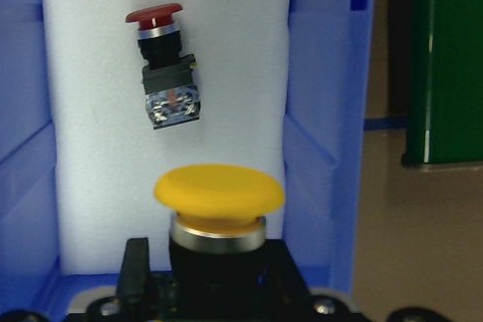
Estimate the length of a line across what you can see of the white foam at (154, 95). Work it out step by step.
True span ≈ 17.0 cm
Endpoints: (50, 99), (285, 91)
Span in the image = √((285 − 50)² + (99 − 91)²) = 235 px
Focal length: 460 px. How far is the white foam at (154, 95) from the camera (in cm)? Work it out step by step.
Depth = focal length × true span ÷ span in the image = 460 × 17.0 ÷ 235 = 33.3 cm
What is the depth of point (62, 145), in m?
0.343
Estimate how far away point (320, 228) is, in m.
0.261
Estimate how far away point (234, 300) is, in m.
0.138
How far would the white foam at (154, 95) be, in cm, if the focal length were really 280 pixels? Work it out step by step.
Depth = focal length × true span ÷ span in the image = 280 × 17.0 ÷ 235 = 20.3 cm
